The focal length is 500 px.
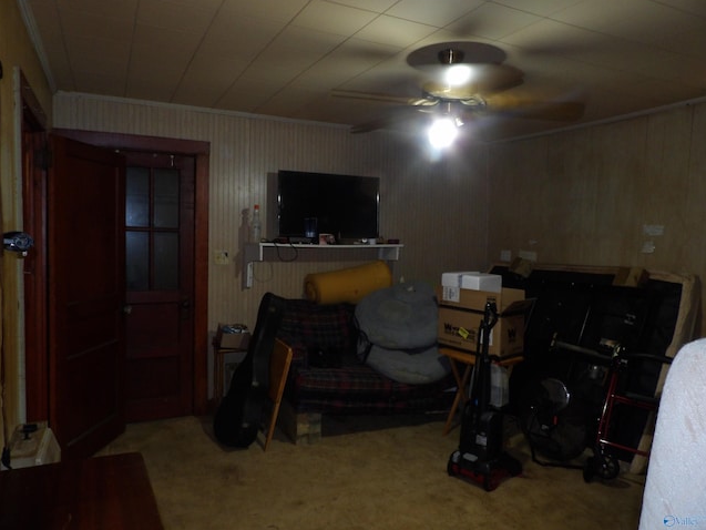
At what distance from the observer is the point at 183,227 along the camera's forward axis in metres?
3.97

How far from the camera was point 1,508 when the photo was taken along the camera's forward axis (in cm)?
108

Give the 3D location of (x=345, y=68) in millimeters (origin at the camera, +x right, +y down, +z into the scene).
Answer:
(-45, -1144, 2891)

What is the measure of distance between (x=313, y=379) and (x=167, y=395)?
135 centimetres

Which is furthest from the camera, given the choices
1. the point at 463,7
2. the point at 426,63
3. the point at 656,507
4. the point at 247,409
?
the point at 247,409

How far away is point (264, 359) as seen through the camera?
347 cm

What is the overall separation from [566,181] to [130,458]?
13.5 ft

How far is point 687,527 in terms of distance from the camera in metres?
0.51

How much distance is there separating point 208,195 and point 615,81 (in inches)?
117

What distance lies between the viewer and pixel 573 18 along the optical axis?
2.16 meters

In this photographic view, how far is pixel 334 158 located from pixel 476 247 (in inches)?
70.7

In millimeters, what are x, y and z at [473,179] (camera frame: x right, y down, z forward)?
(1239, -881, 5096)

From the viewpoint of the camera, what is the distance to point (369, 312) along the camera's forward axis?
3951 mm

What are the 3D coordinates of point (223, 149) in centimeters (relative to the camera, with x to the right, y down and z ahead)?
(-105, -93, 401)

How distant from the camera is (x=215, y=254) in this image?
159 inches

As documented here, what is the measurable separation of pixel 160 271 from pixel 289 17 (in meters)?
2.43

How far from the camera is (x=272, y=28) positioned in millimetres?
2332

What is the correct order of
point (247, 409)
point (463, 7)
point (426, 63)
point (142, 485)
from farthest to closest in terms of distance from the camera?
point (247, 409) > point (426, 63) > point (463, 7) > point (142, 485)

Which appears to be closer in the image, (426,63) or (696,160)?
(426,63)

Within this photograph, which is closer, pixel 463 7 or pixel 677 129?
pixel 463 7

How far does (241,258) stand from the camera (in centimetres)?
413

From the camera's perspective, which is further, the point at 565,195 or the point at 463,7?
the point at 565,195

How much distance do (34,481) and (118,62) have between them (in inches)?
96.8
